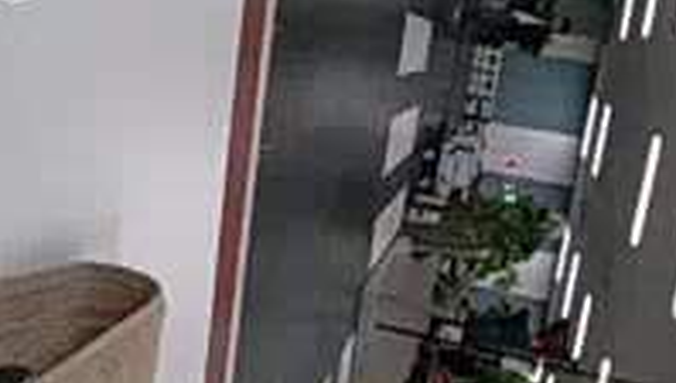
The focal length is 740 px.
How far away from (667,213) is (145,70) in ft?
25.028

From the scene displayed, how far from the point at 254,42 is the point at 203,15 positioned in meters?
2.547

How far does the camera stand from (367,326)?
6.743m

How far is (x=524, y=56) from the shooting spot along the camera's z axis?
43.257ft

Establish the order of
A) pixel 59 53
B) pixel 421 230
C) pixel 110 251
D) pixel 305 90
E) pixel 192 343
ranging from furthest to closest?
1. pixel 421 230
2. pixel 305 90
3. pixel 192 343
4. pixel 110 251
5. pixel 59 53

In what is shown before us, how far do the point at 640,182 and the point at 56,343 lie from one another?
29.750ft

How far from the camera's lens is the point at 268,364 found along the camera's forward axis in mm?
4048

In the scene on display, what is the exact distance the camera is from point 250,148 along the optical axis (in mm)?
3118

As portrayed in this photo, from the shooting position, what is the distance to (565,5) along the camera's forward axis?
493.58 inches

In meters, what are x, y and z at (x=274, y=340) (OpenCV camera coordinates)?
(-0.352, 0.822, 4.119)

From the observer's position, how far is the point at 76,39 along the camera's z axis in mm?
338

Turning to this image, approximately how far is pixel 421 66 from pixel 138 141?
24.712 feet

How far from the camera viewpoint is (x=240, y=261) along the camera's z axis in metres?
3.284

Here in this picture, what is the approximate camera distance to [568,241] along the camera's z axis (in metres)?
12.123

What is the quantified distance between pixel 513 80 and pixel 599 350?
18.831ft

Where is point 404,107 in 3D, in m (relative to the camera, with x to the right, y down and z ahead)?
(0.645, -0.819, 7.221)

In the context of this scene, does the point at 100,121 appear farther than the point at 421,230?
No

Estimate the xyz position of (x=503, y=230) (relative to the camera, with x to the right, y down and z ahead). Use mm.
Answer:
(2029, 478, 9132)

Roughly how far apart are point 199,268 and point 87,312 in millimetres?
168

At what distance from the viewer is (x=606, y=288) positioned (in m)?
9.538

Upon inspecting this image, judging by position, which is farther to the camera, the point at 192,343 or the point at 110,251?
the point at 192,343

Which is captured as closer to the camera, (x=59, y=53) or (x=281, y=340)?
(x=59, y=53)

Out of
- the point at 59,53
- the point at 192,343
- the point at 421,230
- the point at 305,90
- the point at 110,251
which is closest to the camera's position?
the point at 59,53
